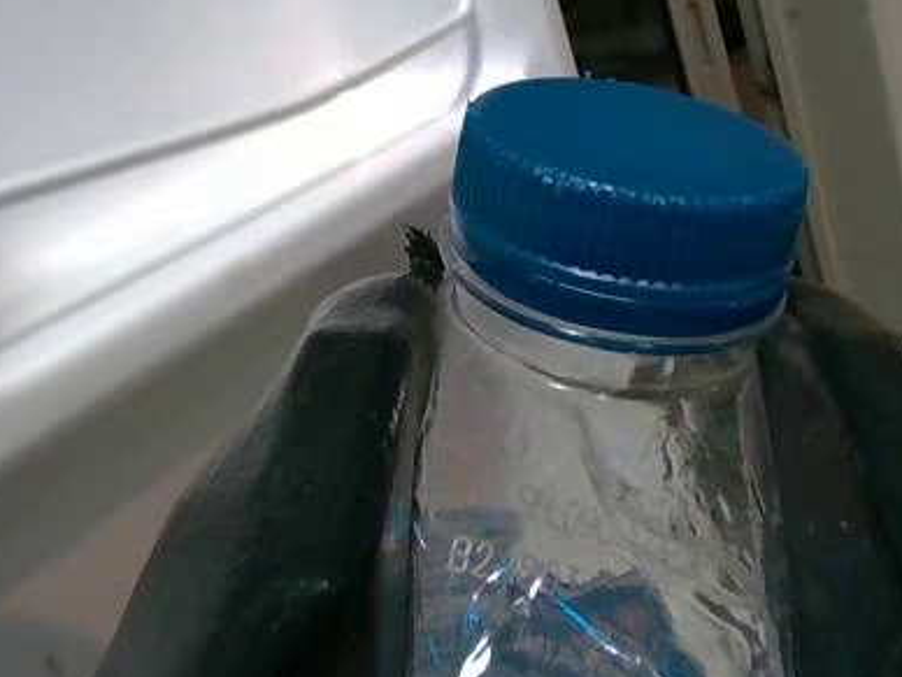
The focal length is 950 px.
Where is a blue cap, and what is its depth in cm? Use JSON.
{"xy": [635, 210], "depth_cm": 6.8}
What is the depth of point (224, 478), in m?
0.068
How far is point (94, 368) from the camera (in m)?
0.158
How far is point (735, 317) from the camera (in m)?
0.072
